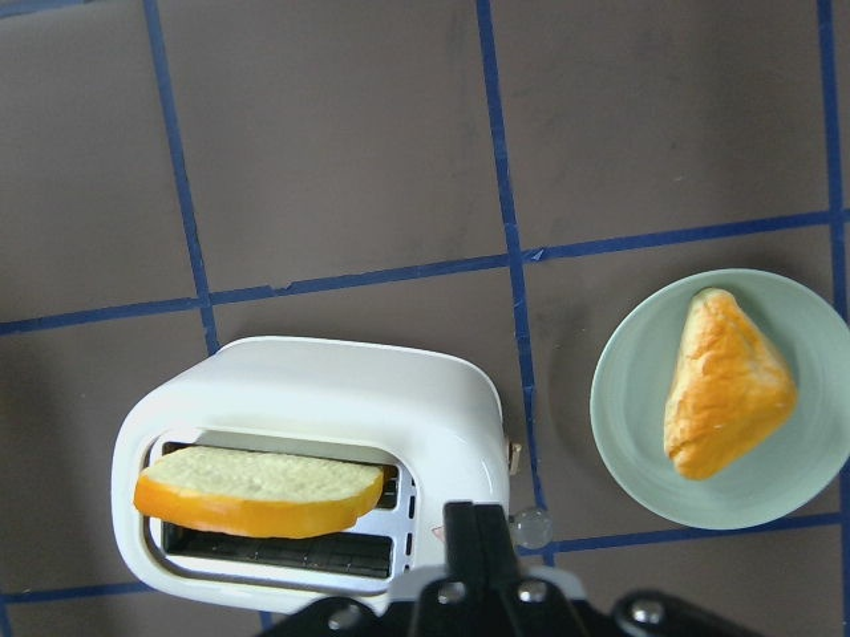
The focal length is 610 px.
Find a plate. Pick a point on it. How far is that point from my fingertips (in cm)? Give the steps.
Where the fingertips would meet: pixel (474, 545), depth ≈ 16.0 cm
Plate: pixel (624, 400), depth ≈ 47.5 cm
Forward = object depth − fingertip depth = 47.5 − 16.0 = 31.5 cm
Right of the fingertips ≈ 13.8 cm
Down from the fingertips ≈ 0.6 cm
Straight-line distance = √(forward² + right² + down²) = √(31.5² + 13.8² + 0.6²) = 34.4 cm
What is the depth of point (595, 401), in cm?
46.4
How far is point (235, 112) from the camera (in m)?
0.462
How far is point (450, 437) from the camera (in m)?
0.329
